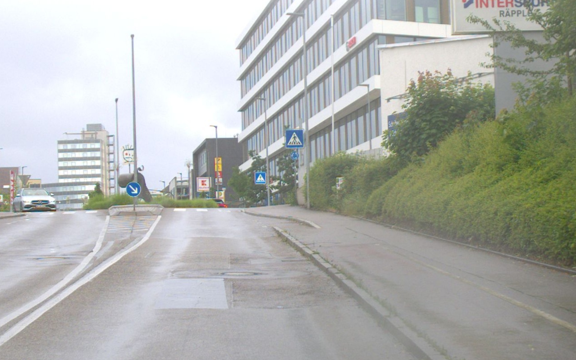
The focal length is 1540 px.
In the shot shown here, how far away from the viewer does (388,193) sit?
45.1 m

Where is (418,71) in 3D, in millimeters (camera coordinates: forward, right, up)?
(55760, 4687, 3875)

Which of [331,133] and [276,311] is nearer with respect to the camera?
[276,311]

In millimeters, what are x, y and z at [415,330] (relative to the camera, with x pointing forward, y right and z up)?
(13805, 1135, -1336)

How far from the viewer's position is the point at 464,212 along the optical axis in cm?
2998

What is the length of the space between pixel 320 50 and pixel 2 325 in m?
48.8

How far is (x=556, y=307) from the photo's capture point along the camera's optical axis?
14.7m

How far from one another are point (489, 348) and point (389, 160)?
37476 millimetres

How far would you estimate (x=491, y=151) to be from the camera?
33.5m

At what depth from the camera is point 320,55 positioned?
63876mm

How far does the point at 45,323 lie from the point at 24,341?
160 centimetres

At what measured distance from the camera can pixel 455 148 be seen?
122 ft

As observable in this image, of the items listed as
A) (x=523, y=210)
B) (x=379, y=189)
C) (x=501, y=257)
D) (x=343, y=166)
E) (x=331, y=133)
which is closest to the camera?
(x=501, y=257)

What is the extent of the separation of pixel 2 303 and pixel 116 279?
12.6 ft

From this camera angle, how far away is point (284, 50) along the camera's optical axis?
209 feet

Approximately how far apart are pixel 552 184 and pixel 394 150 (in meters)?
25.0

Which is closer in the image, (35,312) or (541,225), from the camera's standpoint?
(35,312)

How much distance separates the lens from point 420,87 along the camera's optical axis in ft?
183

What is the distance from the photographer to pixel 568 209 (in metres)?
21.4

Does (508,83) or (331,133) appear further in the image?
(331,133)

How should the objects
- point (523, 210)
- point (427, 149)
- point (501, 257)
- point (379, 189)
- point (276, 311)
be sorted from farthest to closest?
point (379, 189), point (427, 149), point (523, 210), point (501, 257), point (276, 311)

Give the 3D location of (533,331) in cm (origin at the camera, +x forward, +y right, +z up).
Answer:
(1302, 206, -126)

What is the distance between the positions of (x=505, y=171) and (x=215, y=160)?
35386 millimetres
